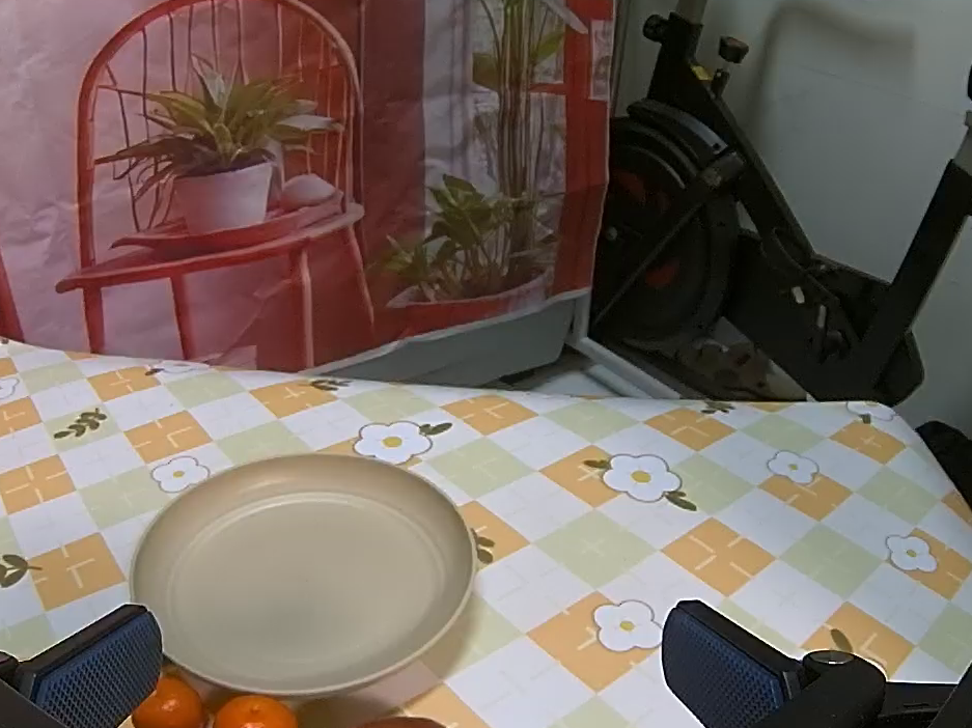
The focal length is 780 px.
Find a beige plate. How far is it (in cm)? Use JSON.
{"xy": [294, 575], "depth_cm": 44.5}
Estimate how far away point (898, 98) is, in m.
1.109
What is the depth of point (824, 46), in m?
1.202
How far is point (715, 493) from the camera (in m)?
0.505
